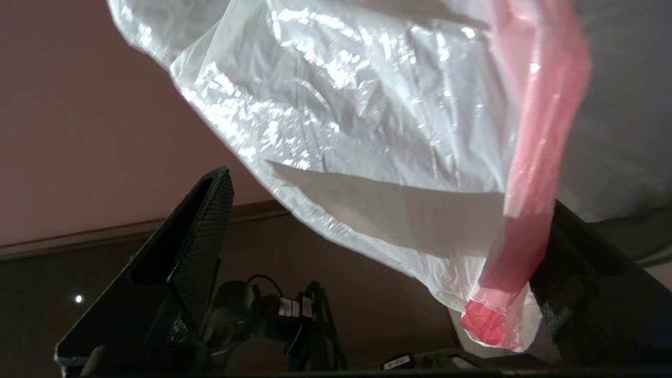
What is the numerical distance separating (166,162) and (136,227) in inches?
6.60

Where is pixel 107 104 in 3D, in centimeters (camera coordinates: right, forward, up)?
(-38.3, 56.4, 14.3)

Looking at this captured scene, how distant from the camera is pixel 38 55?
20.43 inches

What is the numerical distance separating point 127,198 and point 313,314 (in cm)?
42.0

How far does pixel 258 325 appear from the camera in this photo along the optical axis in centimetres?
62.9

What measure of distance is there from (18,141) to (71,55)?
7.30 inches

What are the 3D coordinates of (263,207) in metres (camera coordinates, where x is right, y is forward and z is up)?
(-0.162, 0.764, -0.040)

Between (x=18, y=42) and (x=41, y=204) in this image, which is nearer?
(x=18, y=42)

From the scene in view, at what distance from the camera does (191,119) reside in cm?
59.5

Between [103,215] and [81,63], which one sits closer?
[81,63]

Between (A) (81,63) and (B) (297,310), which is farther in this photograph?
(B) (297,310)

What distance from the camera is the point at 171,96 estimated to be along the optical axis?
572 mm

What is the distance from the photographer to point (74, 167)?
1.983ft

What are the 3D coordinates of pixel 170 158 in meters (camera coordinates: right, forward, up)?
(-0.304, 0.622, 0.057)

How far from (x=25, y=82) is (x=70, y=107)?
6.5 centimetres

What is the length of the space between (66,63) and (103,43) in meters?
0.067

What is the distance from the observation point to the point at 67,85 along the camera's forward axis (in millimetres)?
542

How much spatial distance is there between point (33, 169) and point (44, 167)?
0.019 meters

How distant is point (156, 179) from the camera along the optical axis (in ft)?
2.087

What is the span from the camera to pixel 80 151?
1.946 ft

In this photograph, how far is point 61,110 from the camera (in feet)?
1.832
